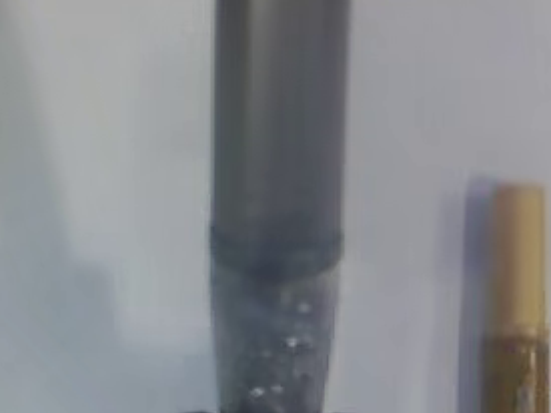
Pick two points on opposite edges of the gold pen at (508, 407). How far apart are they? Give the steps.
True size ≈ 1.3 cm
Endpoints: (484, 408), (548, 407)
Size in the image = √((548 − 484)² + (408 − 407)²) = 64 px
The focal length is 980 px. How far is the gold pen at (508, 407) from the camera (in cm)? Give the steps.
Distance = focal length × true size ÷ size in the image = 980 × 1.3 ÷ 64 = 19.9 cm
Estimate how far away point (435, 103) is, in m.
0.218
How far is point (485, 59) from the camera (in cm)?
22.0
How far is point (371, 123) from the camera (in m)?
0.216
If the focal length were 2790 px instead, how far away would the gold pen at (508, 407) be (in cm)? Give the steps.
Distance = focal length × true size ÷ size in the image = 2790 × 1.3 ÷ 64 = 56.7 cm
